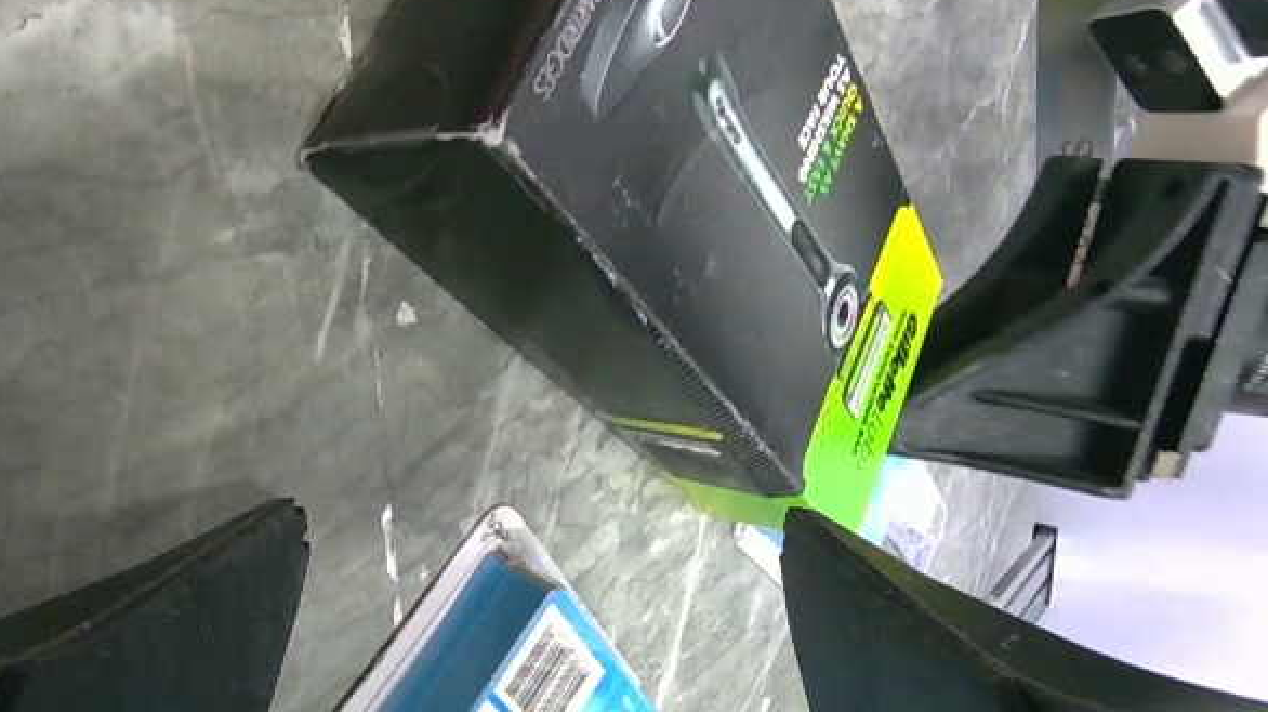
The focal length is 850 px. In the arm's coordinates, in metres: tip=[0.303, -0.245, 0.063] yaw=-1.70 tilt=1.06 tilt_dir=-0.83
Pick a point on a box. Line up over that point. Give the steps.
Box: pixel (604, 115)
Going straight down, the gripper lands at: (362, 478)
Gap right in the image ≈ 0.011 m
Gap up in the image ≈ 0.070 m
Image right, in the arm's axes = (cos(yaw), sin(yaw)) = (cos(-1.70), sin(-1.70)) = (-0.129, -0.992)
Image up, in the arm's axes = (-sin(yaw), cos(yaw)) = (0.992, -0.129)
Move = gap right × image right + gap up × image up = 0.011 × (-0.129, -0.992) + 0.070 × (0.992, -0.129) = (0.068, -0.020) m
Target = tip + move = (0.303, -0.245) + (0.068, -0.020) = (0.371, -0.265) m
Length of the move = √(0.068² + (-0.020)²) = 0.071 m
Lined up already (within 0.02 m)? 0.071 ≥ 0.02, so no
